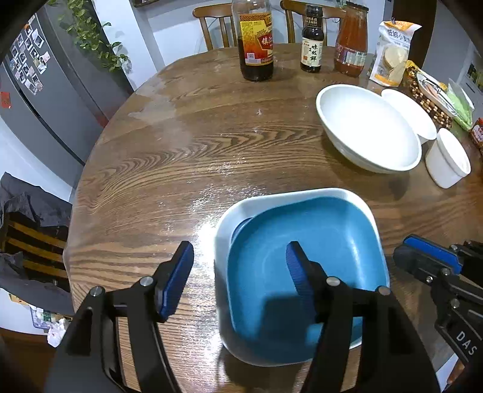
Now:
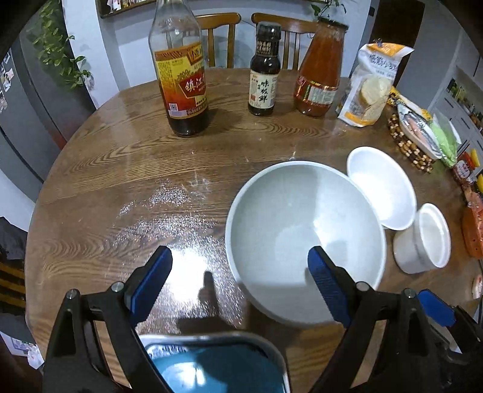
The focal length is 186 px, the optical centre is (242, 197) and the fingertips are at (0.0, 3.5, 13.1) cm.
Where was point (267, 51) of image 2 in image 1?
[314, 24]
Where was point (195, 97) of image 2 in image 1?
[267, 50]
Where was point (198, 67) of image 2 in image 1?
[270, 29]
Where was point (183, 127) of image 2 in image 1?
[254, 74]
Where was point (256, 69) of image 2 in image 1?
[307, 36]
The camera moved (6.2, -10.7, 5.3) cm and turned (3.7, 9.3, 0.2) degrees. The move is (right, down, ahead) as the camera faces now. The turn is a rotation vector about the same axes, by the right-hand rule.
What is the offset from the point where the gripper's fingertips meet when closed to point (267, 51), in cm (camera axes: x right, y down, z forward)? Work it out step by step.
In image 1: (314, 24)
Lens distortion: too large to triangulate
Depth by eye ≈ 19.3 cm
Right of the camera ≈ 3.4 cm
Down from the camera ≈ -20.0 cm
From the fingertips = (right, down, depth) − fingertips = (3.4, -20.0, 19.3) − (0.0, 3.5, 13.1) = (3.4, -23.5, 6.2) cm
Would closing now pinch that exact spot? no
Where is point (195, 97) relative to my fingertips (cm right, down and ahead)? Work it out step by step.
In image 1: (267, 50)
Lens distortion: too large to triangulate
Depth by eye ≈ 20.8 cm
Right of the camera ≈ -6.0 cm
Down from the camera ≈ -12.8 cm
From the fingertips = (right, down, depth) − fingertips = (-6.0, -12.8, 20.8) − (0.0, 3.5, 13.1) = (-6.0, -16.3, 7.7) cm
Would closing now pinch that exact spot? no
